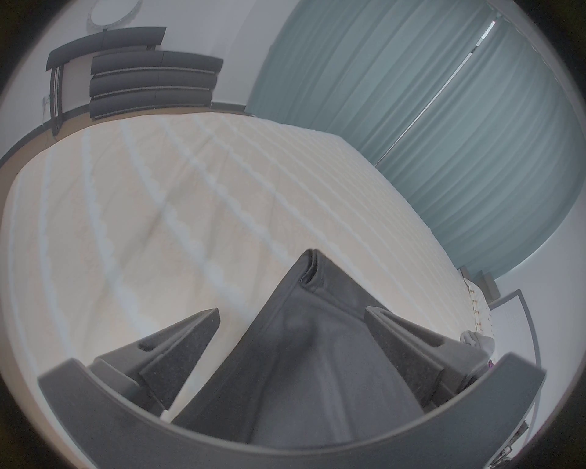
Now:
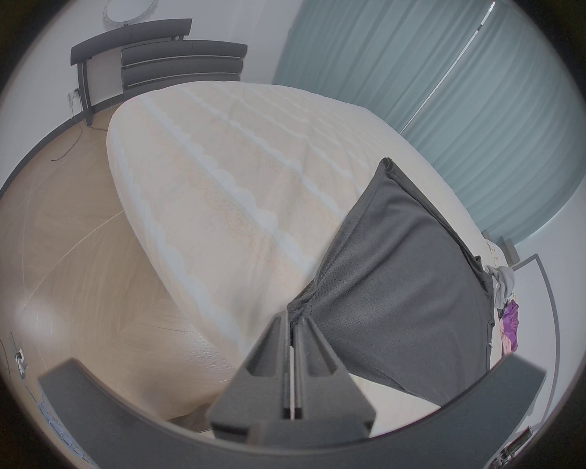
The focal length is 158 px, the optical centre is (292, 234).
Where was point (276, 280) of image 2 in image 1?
out of view
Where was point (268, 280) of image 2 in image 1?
out of view
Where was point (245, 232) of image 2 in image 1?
out of view
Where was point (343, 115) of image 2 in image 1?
[283, 152]
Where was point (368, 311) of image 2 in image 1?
out of view
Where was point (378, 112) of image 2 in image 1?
[353, 140]
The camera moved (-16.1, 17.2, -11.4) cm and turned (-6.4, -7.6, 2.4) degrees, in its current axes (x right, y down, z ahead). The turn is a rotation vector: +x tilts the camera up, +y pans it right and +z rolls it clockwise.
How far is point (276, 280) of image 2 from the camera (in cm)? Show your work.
In image 1: out of view, so can't triangulate
Estimated depth ≈ 11.1 cm
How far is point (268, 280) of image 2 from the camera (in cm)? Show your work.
In image 1: out of view, so can't triangulate
Estimated depth ≈ 10.9 cm
